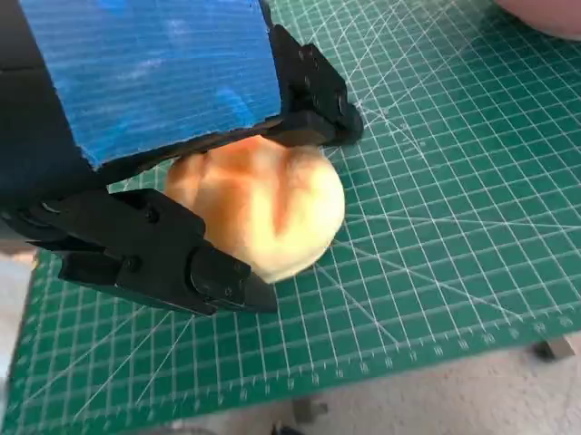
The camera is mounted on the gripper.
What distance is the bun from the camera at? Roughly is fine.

The depth is 14 centimeters.

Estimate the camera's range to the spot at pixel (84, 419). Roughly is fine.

I'd estimate 14 centimeters.

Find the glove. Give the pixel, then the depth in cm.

The camera can't see the glove from here.

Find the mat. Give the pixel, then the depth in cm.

(436, 227), 16 centimeters

